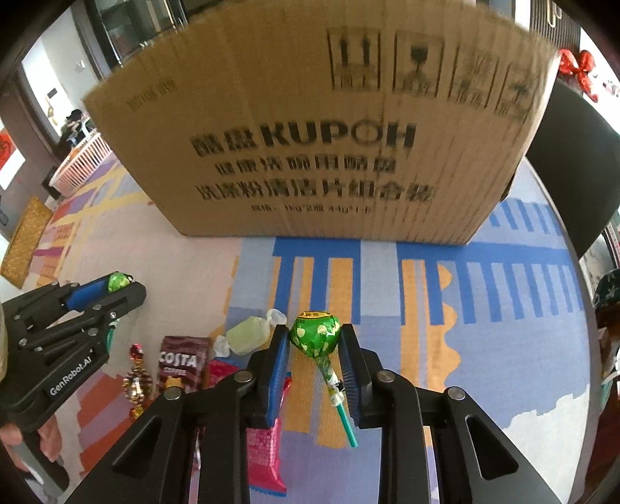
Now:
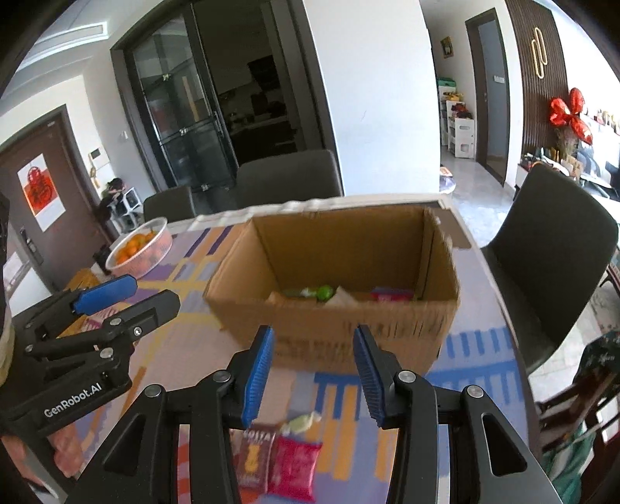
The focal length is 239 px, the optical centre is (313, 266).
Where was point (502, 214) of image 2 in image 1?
hidden
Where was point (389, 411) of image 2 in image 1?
on the gripper
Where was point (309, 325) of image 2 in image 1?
[245, 67]
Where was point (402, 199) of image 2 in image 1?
hidden
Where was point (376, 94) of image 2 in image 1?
out of view
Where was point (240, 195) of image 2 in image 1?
hidden
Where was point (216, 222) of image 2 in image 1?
hidden
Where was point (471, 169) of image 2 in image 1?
hidden
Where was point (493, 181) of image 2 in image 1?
hidden
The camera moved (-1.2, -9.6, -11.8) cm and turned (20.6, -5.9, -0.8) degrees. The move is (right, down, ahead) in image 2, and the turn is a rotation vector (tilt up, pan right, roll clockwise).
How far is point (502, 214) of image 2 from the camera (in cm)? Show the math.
In image 1: hidden, so can't triangulate
Estimated depth ≈ 163.8 cm
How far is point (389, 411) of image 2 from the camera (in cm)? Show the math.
In image 1: it moves with the camera, so can't triangulate
Estimated depth ≈ 6.3 cm
